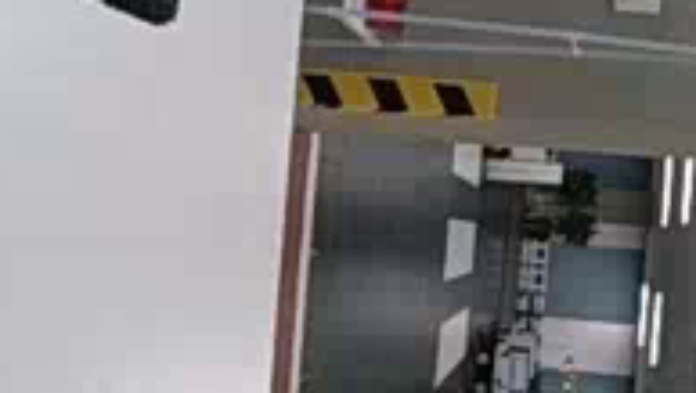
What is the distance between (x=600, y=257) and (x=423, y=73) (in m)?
12.401

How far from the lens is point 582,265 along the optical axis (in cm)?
1376.2

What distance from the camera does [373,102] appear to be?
2.232 metres

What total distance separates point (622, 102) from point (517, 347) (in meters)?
7.951

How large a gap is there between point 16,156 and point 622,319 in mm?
14268

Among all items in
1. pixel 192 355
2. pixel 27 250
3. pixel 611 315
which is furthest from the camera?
pixel 611 315

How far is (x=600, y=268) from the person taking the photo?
44.827 ft

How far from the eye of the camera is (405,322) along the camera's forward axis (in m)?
5.427

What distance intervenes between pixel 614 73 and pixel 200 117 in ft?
5.716

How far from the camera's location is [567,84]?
80.68 inches

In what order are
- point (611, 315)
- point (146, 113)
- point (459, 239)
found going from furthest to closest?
point (611, 315)
point (459, 239)
point (146, 113)

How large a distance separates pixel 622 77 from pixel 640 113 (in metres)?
0.109

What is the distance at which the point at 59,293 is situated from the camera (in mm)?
378

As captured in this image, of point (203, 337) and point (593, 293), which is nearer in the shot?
point (203, 337)

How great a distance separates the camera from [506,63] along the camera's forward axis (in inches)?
82.50

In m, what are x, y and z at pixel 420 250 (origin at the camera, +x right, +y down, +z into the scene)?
(0.546, 0.398, 5.727)

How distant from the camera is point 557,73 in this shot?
81.01 inches

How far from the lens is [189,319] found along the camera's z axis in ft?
1.620

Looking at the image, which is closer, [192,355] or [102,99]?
[102,99]

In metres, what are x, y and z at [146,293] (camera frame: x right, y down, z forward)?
(-0.106, 0.053, 0.447)

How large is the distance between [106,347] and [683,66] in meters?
1.892

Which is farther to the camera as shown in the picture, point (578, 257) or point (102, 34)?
point (578, 257)

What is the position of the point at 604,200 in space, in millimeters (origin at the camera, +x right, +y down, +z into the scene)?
(4701, 61, 13797)
